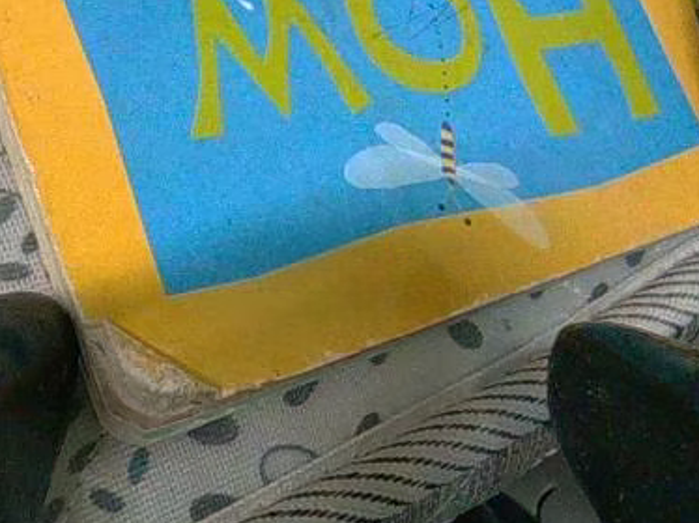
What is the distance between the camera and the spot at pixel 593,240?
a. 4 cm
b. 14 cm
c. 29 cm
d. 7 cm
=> b.
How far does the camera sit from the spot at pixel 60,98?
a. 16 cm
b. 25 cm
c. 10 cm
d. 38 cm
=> c.
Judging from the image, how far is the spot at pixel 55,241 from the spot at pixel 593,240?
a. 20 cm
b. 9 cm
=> b.
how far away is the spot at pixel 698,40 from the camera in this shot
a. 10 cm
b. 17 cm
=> b.
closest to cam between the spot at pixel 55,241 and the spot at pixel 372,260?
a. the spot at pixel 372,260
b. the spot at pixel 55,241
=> b.
